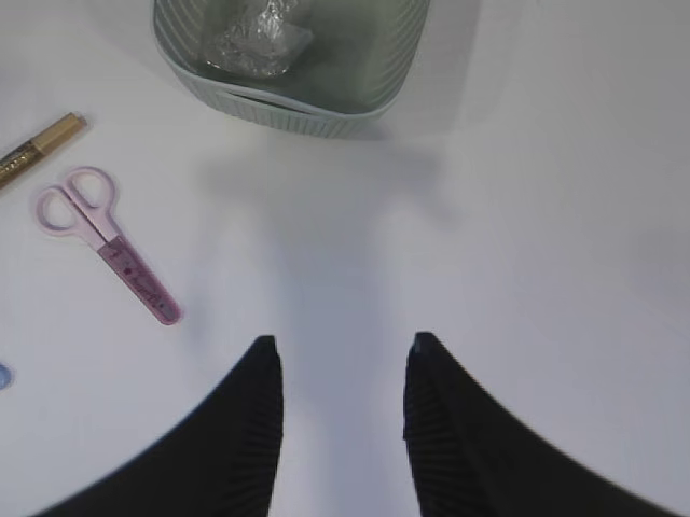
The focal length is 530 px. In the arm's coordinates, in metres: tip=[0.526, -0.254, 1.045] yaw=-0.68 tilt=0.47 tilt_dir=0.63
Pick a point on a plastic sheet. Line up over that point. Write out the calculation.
Plastic sheet: pixel (260, 37)
Going straight down, the gripper lands at: (287, 283)
Error right in the picture ≈ -0.019 m
Error up in the picture ≈ 0.168 m
Picture right, in the arm's axes = (cos(yaw), sin(yaw)) = (cos(-0.68), sin(-0.68)) = (0.778, -0.629)
Picture up, in the arm's axes = (-sin(yaw), cos(yaw)) = (0.629, 0.778)
Move = error right · picture right + error up · picture up = -0.019 · (0.778, -0.629) + 0.168 · (0.629, 0.778) = (0.091, 0.143) m
Target = tip + move = (0.526, -0.254) + (0.091, 0.143) = (0.617, -0.111) m
Length of the move = √(0.091² + 0.143²) = 0.169 m
Lined up already (within 0.02 m)? 0.169 ≥ 0.02, so no
